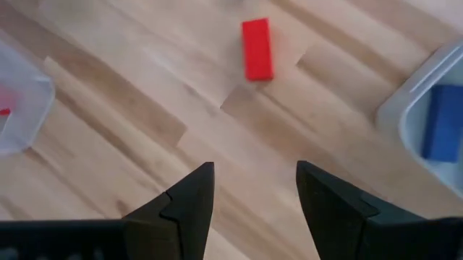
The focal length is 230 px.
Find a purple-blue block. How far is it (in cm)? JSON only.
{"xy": [439, 120], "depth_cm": 23.0}
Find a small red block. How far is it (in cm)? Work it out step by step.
Pixel: (257, 49)
Edges: (254, 19), (259, 81)
Size in the image = sqrt((259 - 254)^2 + (81 - 19)^2) = 62 px
Actual size ≈ 6.4 cm
Depth = focal length * actual size / size in the image = 230 * 6.4 / 62 = 23.7 cm
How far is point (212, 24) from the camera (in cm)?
28.4
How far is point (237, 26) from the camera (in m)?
0.278
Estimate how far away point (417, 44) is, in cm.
24.4
